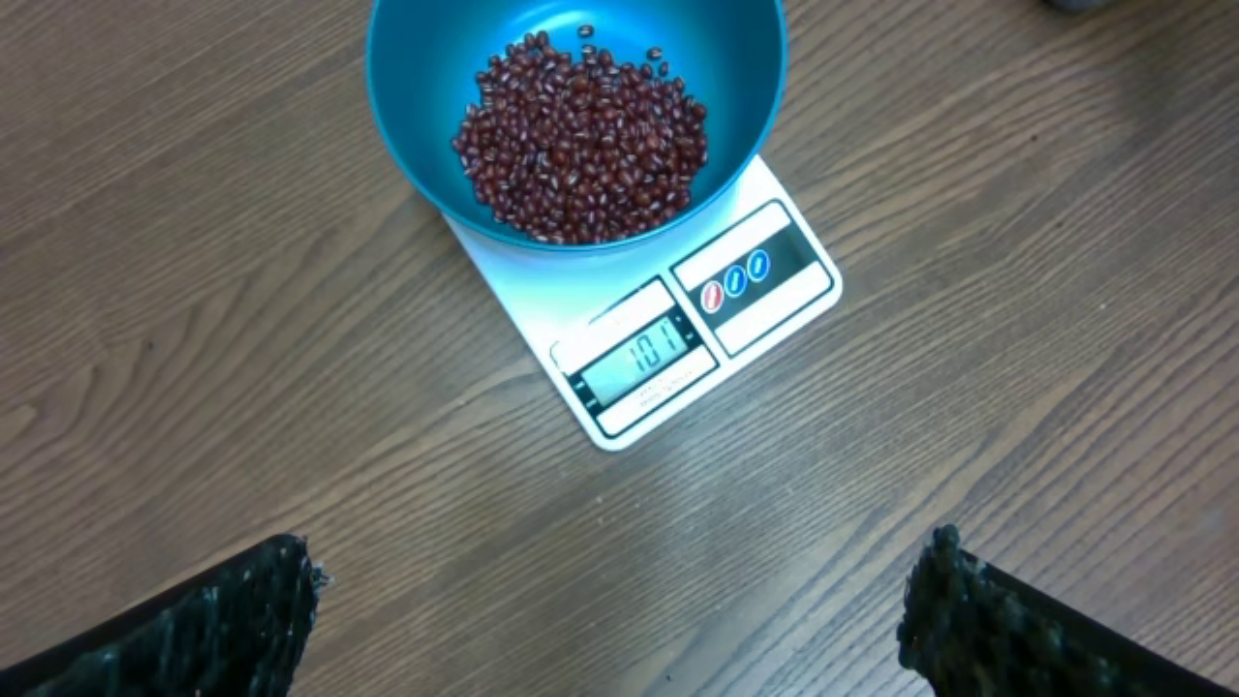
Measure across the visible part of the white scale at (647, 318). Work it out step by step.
Physical span ≈ 15.0 cm
Opposite edges: (527, 340), (773, 178)
Span in the image = sqrt((773 - 527)^2 + (340 - 178)^2) = 295 px
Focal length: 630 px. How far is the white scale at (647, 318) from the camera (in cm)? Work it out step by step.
Depth = focal length * physical span / span in the image = 630 * 15.0 / 295 = 32.0 cm
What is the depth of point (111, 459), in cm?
32.9
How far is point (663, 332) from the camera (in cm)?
31.7
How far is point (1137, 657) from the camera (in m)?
0.062
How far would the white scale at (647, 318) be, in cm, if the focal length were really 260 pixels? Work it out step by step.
Depth = focal length * physical span / span in the image = 260 * 15.0 / 295 = 13.2 cm
